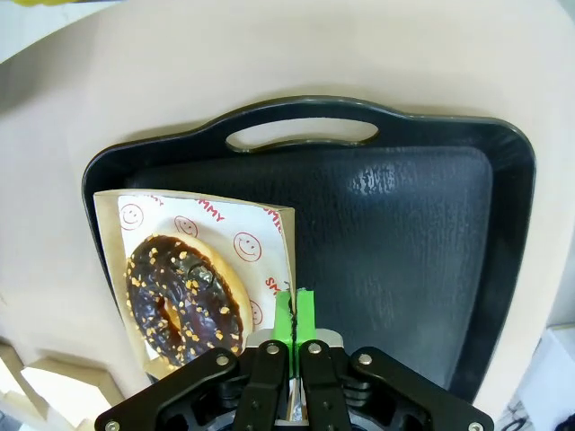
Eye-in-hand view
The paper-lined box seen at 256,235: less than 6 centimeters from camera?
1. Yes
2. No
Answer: 2.
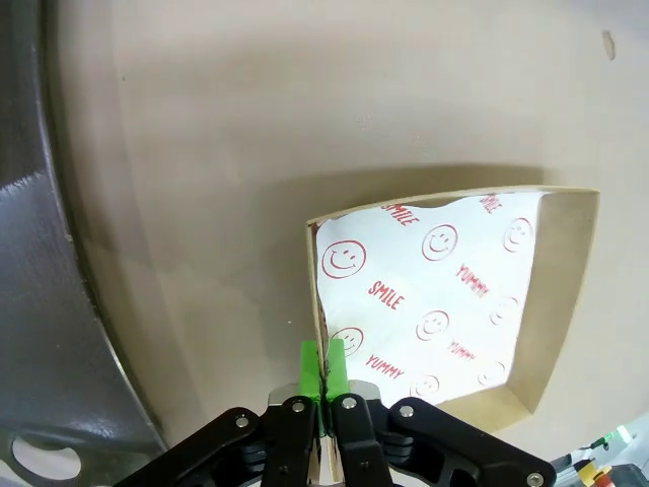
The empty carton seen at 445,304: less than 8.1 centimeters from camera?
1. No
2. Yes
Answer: 1.
